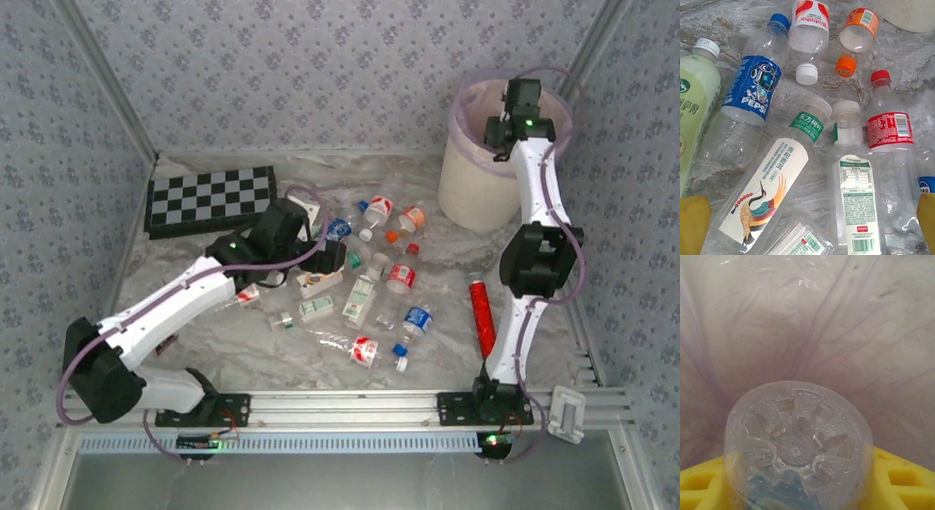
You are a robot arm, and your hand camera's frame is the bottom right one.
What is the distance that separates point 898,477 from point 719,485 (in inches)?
2.34

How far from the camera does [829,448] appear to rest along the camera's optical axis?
0.07 meters

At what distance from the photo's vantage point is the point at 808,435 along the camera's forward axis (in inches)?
2.87

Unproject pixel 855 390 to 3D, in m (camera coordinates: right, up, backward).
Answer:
(0.041, -0.007, -0.179)

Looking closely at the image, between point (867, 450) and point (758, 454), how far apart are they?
38 millimetres

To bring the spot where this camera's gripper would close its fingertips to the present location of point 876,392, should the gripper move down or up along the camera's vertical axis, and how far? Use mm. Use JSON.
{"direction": "up", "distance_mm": 27}

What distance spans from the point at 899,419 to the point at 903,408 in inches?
0.53

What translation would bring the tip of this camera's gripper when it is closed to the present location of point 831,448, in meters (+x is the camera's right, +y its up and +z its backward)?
(0.012, 0.013, 0.021)

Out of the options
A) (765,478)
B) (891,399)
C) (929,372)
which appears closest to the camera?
(765,478)

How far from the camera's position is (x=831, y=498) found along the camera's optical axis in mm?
62

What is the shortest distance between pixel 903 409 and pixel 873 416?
0.03 meters

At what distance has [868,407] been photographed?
18.5cm

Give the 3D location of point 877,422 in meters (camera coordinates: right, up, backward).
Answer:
(0.063, -0.036, -0.190)

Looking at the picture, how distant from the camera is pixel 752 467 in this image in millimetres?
65

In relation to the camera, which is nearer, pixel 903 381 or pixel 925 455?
pixel 903 381

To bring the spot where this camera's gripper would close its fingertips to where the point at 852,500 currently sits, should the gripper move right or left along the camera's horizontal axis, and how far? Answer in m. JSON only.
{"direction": "right", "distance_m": 0.018}

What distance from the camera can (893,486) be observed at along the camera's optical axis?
0.204 feet

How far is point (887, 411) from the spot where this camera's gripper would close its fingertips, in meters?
0.11

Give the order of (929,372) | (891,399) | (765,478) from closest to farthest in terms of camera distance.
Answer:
(765,478), (929,372), (891,399)

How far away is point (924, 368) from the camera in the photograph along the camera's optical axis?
5.39 inches

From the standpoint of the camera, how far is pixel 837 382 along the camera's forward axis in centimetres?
18.1

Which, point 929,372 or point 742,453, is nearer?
point 742,453

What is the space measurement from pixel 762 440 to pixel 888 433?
15.0 centimetres

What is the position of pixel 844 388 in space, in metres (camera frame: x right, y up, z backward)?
(0.032, -0.005, -0.182)

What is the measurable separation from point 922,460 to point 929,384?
72 millimetres

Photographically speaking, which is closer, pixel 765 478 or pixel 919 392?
pixel 765 478

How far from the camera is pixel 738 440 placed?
2.67 inches
